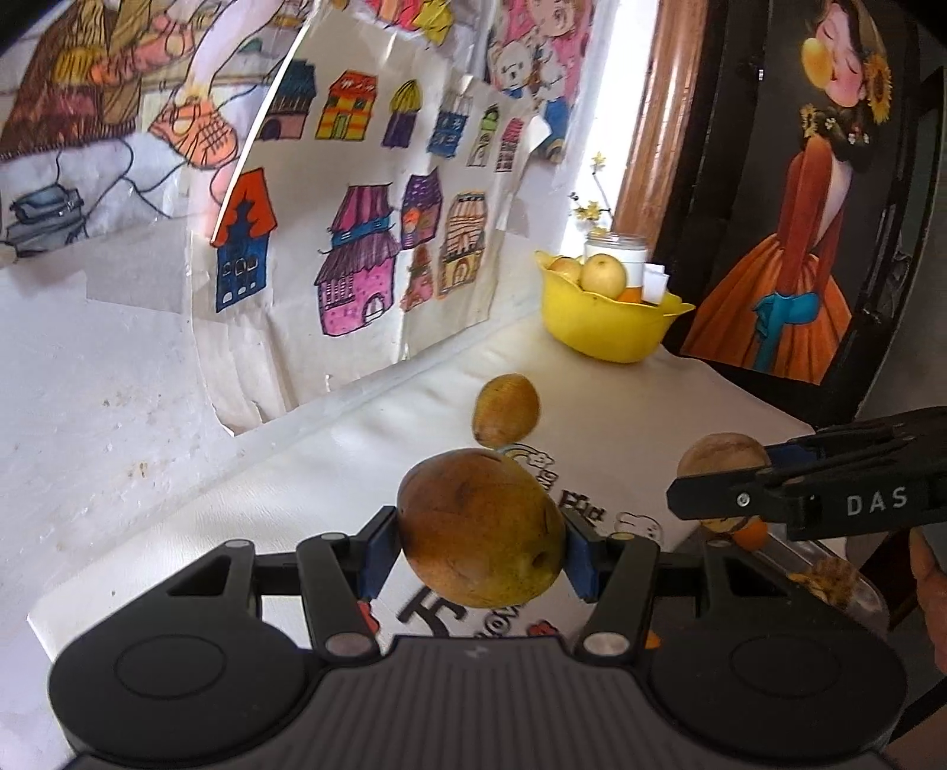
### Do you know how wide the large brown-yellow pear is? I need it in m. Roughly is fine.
0.05 metres or so.

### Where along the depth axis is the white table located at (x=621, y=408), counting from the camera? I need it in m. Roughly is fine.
I'd estimate 0.47 metres.

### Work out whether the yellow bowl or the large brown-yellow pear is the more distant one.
The farther one is the yellow bowl.

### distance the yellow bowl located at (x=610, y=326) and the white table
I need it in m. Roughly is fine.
I get 0.10 metres.

